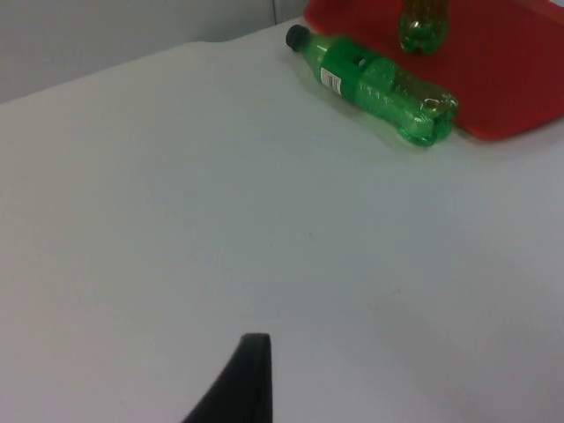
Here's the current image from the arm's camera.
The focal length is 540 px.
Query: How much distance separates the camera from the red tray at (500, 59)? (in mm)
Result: It's about 656 mm away.
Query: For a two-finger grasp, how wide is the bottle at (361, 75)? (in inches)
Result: Close to 2.2 in.
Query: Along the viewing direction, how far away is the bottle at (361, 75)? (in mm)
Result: Maybe 579 mm.
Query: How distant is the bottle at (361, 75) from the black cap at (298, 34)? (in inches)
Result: 5.1 in
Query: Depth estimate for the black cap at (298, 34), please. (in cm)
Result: The camera is 66.3 cm from the black cap at (298, 34).
